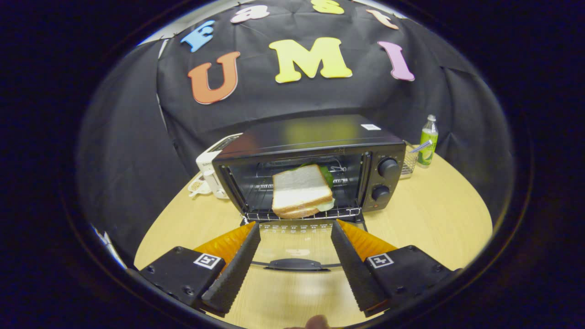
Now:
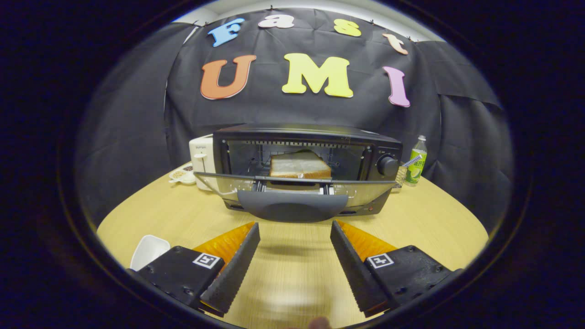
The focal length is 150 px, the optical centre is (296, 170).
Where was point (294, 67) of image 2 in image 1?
[282, 55]
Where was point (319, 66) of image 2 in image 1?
[308, 49]
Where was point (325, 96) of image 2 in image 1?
[322, 79]
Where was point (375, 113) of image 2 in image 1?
[379, 90]
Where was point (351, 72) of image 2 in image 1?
[345, 50]
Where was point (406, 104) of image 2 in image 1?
[411, 78]
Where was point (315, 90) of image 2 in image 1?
[311, 75]
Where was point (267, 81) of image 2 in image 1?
[258, 74]
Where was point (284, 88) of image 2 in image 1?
[278, 79]
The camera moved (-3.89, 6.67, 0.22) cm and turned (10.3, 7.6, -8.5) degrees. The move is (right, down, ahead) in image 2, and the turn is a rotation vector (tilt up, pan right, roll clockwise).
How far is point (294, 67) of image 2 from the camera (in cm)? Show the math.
In image 1: (282, 55)
Lens distortion: too large to triangulate
Depth ≈ 57.8 cm
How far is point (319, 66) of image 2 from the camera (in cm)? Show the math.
In image 1: (308, 49)
Lens distortion: too large to triangulate
Depth ≈ 58.0 cm
